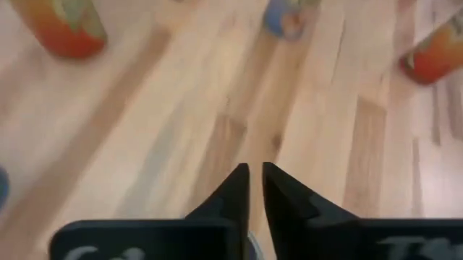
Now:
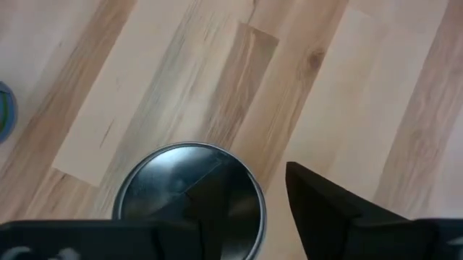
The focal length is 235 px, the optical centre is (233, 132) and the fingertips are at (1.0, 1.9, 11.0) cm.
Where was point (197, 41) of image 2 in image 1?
[186, 126]
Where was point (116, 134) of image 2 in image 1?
[109, 209]
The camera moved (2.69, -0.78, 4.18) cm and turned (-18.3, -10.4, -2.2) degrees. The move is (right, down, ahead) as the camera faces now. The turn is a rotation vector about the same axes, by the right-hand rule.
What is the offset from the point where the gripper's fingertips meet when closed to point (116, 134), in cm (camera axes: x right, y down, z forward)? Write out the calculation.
In image 1: (109, 209)
Lens distortion: small
Corrected for the turn = (109, 209) rotated by (18.3, 10.4, 2.2) degrees = (163, 125)
Parallax in x = 163 - 116 = 47 px
Pixels from centre = 163 - 233 = -70 px
Depth = (focal length * move right - pixels from centre * move ahead) / parallax = (235 * 2.69 - (-70) * 4.18) / 47 = (632.15 - (-292.6)) / 47 = 924.75 / 47 = 19.7 cm
Right of the camera = (x - centre x) * depth / focal length = (116 - 233) * 19.7 / 235 = -9.8 cm
Down from the camera = (y - centre y) * depth / focal length = (134 - 132) * 19.7 / 235 = 0.2 cm
Offset = (right, down, depth) - fingertips = (-9.8, 0.2, 19.7) - (1.0, 1.9, 11.0) = (-10.8, -1.7, 8.7) cm
Would closing now pinch that exact spot? no
